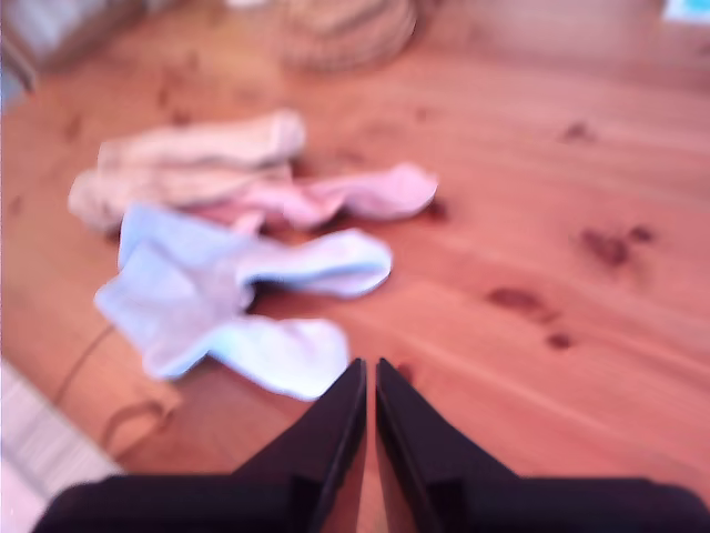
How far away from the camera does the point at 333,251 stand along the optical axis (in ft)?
1.229

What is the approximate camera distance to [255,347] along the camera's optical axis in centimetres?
33.1

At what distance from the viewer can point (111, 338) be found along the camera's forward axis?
1.343 feet

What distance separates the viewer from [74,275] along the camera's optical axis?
467 millimetres

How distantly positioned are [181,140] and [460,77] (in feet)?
0.978

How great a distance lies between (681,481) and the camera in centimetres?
26.2

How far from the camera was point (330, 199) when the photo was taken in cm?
42.2

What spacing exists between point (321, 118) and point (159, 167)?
17.5 centimetres

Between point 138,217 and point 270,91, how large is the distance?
0.255m

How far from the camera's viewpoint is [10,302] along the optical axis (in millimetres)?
464

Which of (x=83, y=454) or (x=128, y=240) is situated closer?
(x=83, y=454)

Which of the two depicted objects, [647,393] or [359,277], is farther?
[359,277]

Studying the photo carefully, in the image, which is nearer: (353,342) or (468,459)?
(468,459)

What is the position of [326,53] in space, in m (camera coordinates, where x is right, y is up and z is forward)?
(-0.041, 0.246, 0.575)

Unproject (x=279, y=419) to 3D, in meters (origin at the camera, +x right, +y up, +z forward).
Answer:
(-0.055, -0.099, 0.333)

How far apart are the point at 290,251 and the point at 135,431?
6.67 inches

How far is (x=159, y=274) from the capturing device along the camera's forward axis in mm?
429
